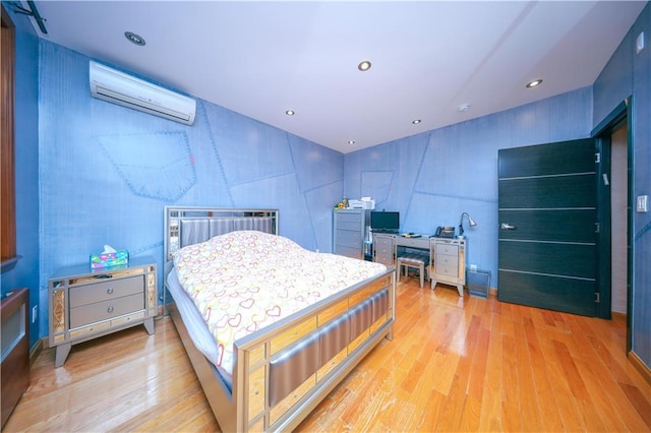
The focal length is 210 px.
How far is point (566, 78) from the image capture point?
247cm

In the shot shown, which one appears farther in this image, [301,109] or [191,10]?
[301,109]

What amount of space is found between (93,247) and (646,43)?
508 centimetres

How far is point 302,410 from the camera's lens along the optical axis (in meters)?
1.18

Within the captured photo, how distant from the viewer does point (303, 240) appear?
4246mm

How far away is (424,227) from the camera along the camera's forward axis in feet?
13.3

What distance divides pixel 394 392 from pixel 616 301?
312 cm

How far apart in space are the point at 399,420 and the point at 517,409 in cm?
78

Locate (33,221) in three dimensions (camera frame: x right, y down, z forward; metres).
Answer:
(-2.47, 0.04, 1.79)

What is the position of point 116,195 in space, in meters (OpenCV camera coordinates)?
(-2.22, -0.22, 2.24)

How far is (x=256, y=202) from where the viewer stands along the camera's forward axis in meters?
3.43

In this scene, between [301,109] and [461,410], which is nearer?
[461,410]

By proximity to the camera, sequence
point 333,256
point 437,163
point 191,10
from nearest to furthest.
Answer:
1. point 191,10
2. point 333,256
3. point 437,163

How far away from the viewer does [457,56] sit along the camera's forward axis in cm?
203

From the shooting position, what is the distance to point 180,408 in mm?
1343

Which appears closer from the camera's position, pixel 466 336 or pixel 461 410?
pixel 461 410

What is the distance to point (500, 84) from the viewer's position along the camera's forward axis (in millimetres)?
2531

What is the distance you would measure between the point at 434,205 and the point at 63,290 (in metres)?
4.76

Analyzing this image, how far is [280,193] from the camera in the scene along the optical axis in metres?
3.79

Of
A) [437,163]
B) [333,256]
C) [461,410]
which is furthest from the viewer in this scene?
[437,163]

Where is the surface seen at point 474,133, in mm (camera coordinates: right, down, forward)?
(2466, -1372, 3498)

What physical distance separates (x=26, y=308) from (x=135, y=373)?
0.87 meters

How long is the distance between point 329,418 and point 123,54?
3.52m
